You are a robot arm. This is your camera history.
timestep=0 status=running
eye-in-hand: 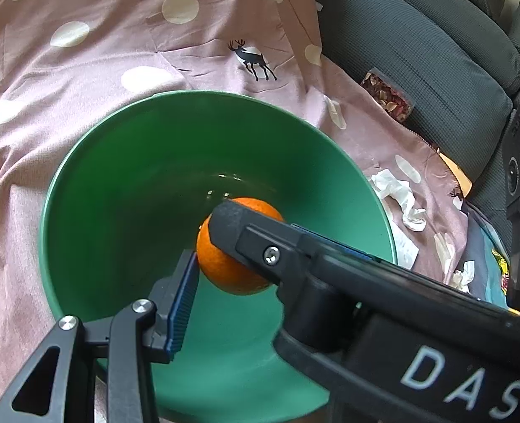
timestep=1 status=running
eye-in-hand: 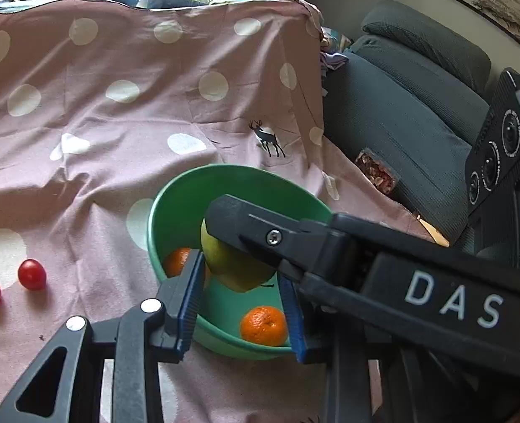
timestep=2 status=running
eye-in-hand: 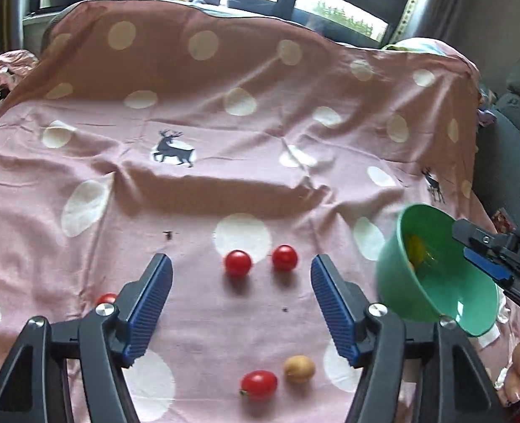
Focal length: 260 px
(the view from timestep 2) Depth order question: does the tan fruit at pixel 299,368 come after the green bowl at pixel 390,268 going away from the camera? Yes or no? No
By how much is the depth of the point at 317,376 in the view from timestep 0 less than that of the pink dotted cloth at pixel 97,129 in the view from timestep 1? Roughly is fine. 28 cm
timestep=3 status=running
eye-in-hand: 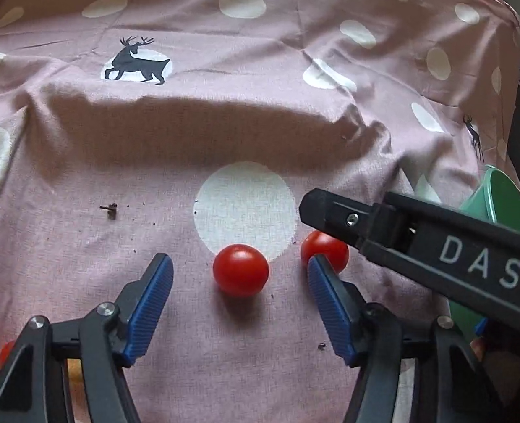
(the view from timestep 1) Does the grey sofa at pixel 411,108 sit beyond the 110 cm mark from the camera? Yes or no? No
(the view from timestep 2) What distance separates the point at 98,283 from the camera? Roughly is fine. 19 cm
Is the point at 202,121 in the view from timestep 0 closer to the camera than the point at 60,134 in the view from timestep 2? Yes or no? Yes
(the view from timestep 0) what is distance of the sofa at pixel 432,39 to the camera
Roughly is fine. 44 cm
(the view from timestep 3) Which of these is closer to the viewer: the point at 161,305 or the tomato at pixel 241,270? The point at 161,305
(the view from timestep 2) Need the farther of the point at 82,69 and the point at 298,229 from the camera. The point at 82,69
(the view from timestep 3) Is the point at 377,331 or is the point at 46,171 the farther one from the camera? The point at 46,171
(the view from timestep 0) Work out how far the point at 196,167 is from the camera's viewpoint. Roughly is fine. 21 cm
